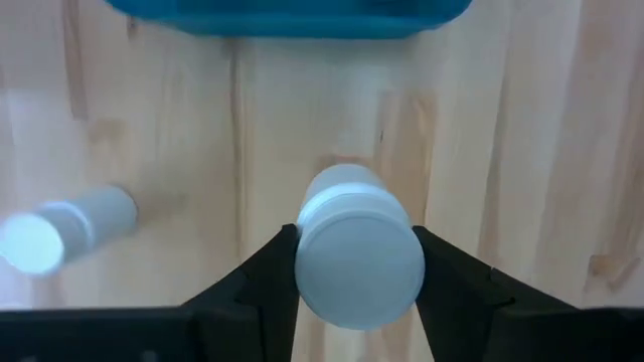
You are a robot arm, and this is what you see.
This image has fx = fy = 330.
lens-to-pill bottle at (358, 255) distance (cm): 8.8
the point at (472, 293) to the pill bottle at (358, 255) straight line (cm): 3.0
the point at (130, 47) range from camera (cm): 22.5
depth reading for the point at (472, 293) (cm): 6.6
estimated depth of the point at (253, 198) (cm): 24.7
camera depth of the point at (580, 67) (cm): 23.0
